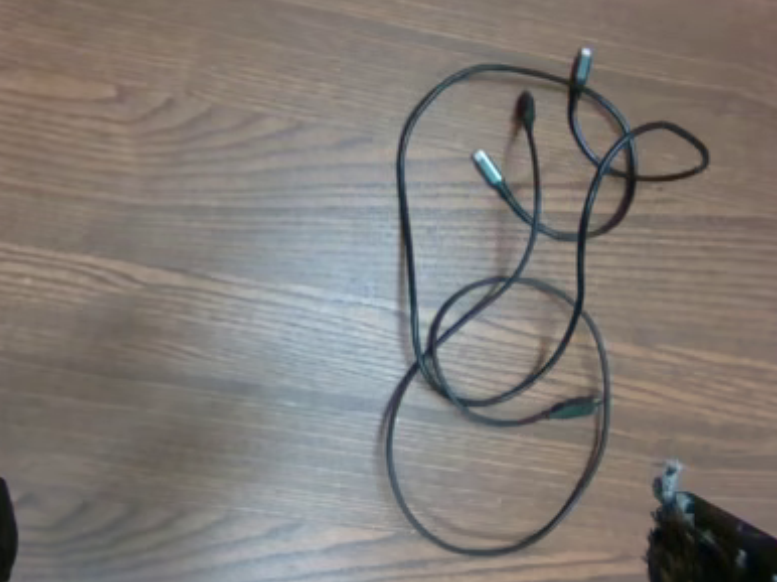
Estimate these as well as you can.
Is the gripper going to be short of the silver-tipped plug near [490, 172] even after moving 30 cm in the direction it points? (Y/N) -> Y.
How far must the arm move sideways so the gripper is aligned with the silver-tipped plug near [490, 172], in centimetres? -> Something like 11.2 cm right.
